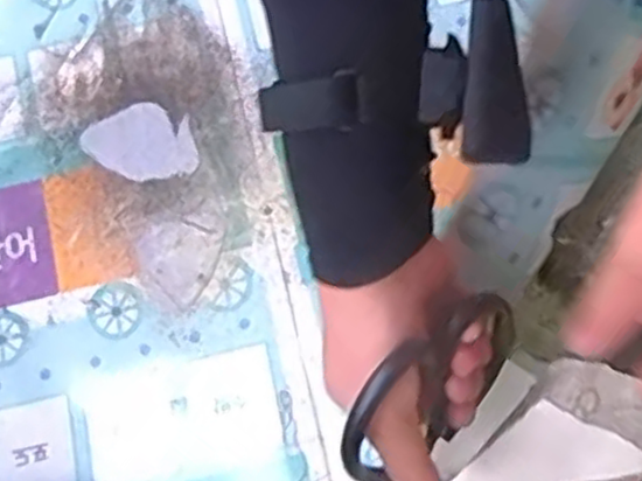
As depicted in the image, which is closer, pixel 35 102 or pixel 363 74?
pixel 363 74

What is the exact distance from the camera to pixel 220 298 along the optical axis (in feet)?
1.811

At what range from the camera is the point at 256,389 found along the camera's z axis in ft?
1.733

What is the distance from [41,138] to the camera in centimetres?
56.7

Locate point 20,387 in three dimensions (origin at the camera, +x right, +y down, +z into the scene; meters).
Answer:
(-0.201, 0.097, 0.541)

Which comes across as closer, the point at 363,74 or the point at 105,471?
the point at 363,74

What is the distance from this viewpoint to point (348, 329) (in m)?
0.363

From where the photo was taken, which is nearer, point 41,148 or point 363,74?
point 363,74

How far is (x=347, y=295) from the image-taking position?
361 mm

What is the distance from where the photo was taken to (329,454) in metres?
0.504

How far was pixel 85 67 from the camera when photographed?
57.6 cm

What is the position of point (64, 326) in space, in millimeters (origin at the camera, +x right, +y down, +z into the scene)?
(-175, 57, 549)

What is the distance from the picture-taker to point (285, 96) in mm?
347

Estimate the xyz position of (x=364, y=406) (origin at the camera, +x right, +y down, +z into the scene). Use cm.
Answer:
(1.7, 6.8, 35.4)

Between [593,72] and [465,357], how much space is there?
16.1 cm

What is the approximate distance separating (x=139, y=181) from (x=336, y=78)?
26.9cm

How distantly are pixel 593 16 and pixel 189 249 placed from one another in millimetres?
297

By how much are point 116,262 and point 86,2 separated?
0.195 metres

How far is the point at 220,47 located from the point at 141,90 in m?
0.066

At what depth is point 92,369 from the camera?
0.543 meters

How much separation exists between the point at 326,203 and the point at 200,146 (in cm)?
24.3
